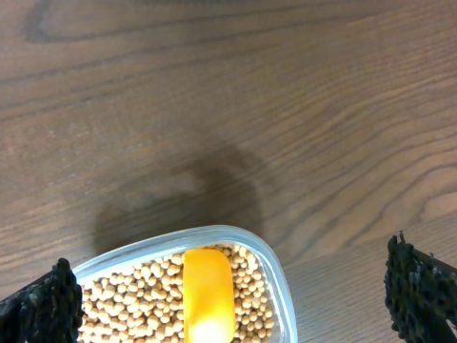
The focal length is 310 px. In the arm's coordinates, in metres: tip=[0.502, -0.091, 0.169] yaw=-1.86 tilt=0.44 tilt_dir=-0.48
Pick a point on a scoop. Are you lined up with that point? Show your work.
Scoop: pixel (208, 295)
Where the gripper would land: (207, 223)
Offset right in the picture ≈ -0.001 m
Offset up in the picture ≈ -0.040 m
Picture right, in the arm's axes = (cos(yaw), sin(yaw)) = (cos(-1.86), sin(-1.86)) = (-0.285, -0.958)
Picture up, in the arm's axes = (-sin(yaw), cos(yaw)) = (0.958, -0.285)
Move = offset right × picture right + offset up × picture up = -0.001 × (-0.285, -0.958) + (-0.040) × (0.958, -0.285) = (-0.038, 0.012) m
Target = tip + move = (0.502, -0.091) + (-0.038, 0.012) = (0.464, -0.079) m
Length of the move = √((-0.038)² + 0.012²) = 0.040 m
Lined up (within 0.02 m)? 0.040 ≥ 0.02, so no
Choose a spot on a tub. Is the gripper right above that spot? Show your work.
Tub: pixel (273, 267)
Where the gripper would land: (207, 223)
Offset right in the picture ≈ 0.044 m
Offset up in the picture ≈ -0.030 m
Picture right, in the arm's axes = (cos(yaw), sin(yaw)) = (cos(-1.86), sin(-1.86)) = (-0.285, -0.958)
Picture up, in the arm's axes = (-sin(yaw), cos(yaw)) = (0.958, -0.285)
Move = offset right × picture right + offset up × picture up = 0.044 × (-0.285, -0.958) + (-0.030) × (0.958, -0.285) = (-0.041, -0.034) m
Target = tip + move = (0.502, -0.091) + (-0.041, -0.034) = (0.461, -0.125) m
Length of the move = √((-0.041)² + (-0.034)²) = 0.053 m
Lined up (within 0.02 m)? 0.053 ≥ 0.02, so no
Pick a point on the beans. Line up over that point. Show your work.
Beans: pixel (138, 297)
Where the gripper would land: (207, 223)
Offset right in the picture ≈ -0.046 m
Offset up in the picture ≈ -0.052 m
Picture right, in the arm's axes = (cos(yaw), sin(yaw)) = (cos(-1.86), sin(-1.86)) = (-0.285, -0.958)
Picture up, in the arm's axes = (-sin(yaw), cos(yaw)) = (0.958, -0.285)
Move = offset right × picture right + offset up × picture up = -0.046 × (-0.285, -0.958) + (-0.052) × (0.958, -0.285) = (-0.037, 0.059) m
Target = tip + move = (0.502, -0.091) + (-0.037, 0.059) = (0.465, -0.032) m
Length of the move = √((-0.037)² + 0.059²) = 0.070 m
Lined up before moving (within 0.02 m)? 0.070 ≥ 0.02, so no
